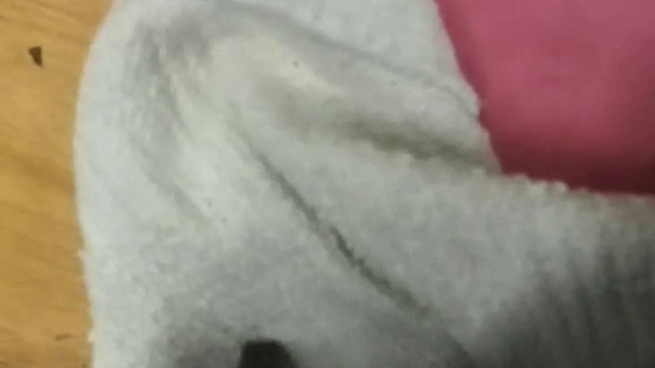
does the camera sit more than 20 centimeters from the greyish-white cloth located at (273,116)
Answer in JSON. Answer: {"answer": false}
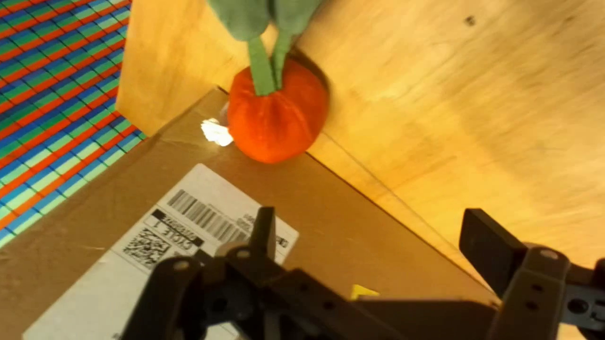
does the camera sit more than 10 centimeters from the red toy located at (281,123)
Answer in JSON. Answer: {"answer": true}
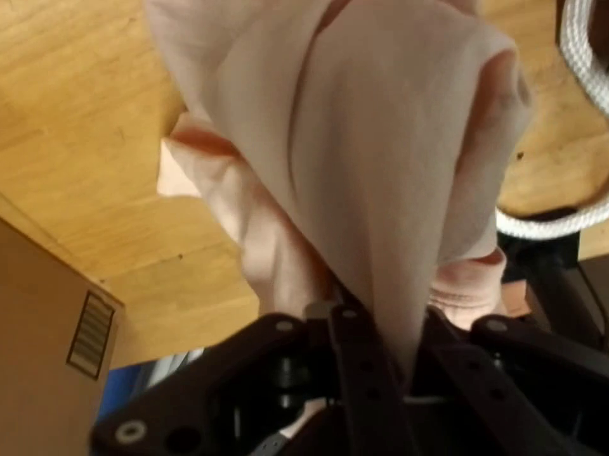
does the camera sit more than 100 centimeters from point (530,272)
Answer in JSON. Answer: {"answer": false}
